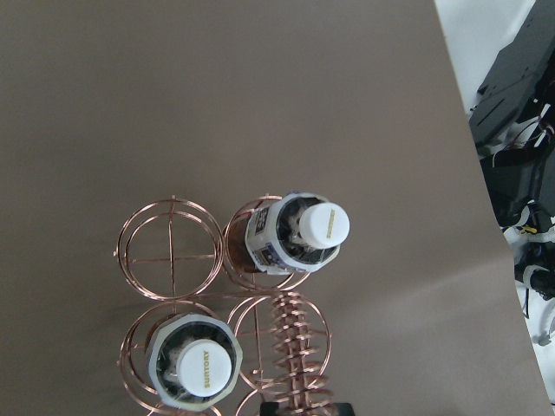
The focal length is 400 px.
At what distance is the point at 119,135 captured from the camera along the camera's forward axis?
0.51m

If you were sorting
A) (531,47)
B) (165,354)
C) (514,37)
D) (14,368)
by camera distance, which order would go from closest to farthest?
1. (165,354)
2. (14,368)
3. (531,47)
4. (514,37)

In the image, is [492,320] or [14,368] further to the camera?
[492,320]

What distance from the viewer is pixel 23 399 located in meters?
0.46

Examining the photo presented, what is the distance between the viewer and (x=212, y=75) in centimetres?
54.2

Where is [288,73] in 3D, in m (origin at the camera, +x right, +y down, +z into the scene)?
(0.015, -0.192, 0.564)

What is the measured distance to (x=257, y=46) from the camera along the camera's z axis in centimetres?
56.0

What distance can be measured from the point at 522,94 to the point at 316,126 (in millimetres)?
315

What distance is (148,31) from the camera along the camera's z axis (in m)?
0.53

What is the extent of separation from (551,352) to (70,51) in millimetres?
895

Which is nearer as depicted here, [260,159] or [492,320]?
[260,159]

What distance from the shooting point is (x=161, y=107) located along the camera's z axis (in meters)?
0.53

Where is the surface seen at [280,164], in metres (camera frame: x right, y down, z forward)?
(0.004, -0.063, 0.548)

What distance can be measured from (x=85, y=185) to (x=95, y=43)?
0.18 m

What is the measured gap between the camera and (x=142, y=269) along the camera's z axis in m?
0.50

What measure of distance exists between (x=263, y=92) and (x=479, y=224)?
0.37 metres

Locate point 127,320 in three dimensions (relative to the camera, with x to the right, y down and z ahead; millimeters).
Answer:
(-183, 133, 489)

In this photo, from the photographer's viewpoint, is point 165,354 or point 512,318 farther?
point 512,318

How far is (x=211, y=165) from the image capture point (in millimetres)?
529

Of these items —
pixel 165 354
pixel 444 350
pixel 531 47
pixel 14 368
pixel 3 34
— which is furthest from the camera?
pixel 531 47

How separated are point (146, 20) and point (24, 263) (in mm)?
344

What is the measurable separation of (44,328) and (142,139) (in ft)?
0.83

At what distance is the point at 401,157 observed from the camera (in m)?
0.58
